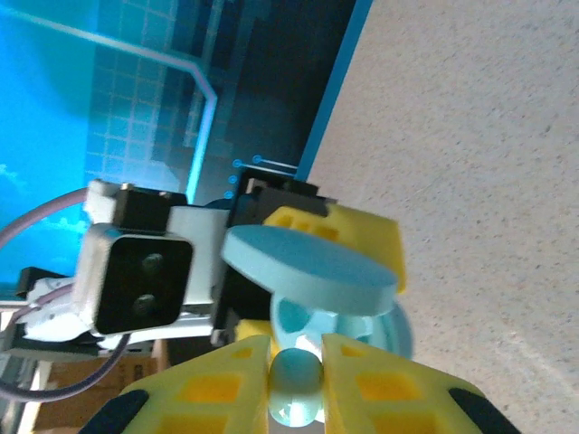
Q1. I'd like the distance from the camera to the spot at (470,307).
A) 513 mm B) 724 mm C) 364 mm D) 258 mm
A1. C

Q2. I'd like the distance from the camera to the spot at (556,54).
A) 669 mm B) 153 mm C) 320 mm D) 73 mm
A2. C

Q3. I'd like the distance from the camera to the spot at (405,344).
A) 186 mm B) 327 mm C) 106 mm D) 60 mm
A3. C

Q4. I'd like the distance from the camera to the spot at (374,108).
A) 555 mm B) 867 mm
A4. A

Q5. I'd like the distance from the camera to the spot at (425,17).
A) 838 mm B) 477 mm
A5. B

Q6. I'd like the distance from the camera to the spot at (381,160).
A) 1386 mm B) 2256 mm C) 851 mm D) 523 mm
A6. D

